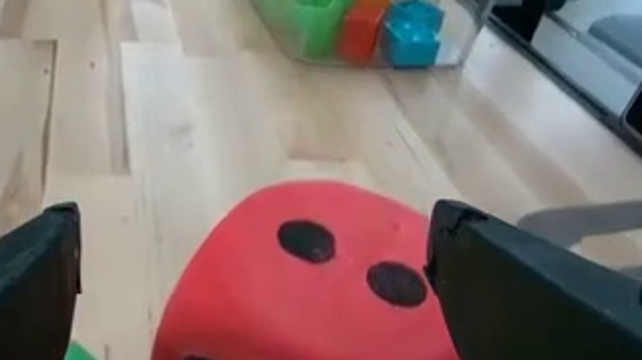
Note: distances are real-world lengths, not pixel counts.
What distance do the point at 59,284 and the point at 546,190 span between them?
349mm

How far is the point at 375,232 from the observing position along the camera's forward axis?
206mm

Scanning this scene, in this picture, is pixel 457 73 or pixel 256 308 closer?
pixel 256 308

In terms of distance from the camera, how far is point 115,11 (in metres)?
0.484

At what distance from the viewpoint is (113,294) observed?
0.875 ft

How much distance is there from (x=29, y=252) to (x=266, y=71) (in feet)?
1.243

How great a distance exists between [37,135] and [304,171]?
0.490ft

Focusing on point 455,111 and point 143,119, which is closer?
point 143,119

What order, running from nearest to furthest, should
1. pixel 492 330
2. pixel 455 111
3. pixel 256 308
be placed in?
pixel 492 330, pixel 256 308, pixel 455 111

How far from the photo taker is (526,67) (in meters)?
0.537

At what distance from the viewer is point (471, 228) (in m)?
0.101

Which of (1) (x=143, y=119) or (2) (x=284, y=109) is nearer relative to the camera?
(1) (x=143, y=119)

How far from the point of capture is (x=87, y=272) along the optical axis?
0.893 feet

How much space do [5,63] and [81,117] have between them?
84 mm

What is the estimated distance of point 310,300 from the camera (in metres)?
0.178

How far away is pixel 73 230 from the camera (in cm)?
9.6

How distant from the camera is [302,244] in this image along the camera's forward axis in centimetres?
19.5

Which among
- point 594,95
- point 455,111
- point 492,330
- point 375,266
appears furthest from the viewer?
point 594,95

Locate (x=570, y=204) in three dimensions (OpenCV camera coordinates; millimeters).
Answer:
(134, 12, 392)

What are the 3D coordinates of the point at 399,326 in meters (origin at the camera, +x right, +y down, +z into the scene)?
(0.019, 0.037, 0.179)

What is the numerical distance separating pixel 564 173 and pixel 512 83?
0.113 m

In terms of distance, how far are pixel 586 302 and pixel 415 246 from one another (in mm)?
126

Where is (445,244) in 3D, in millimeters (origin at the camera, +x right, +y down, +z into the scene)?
(19, 10, 108)
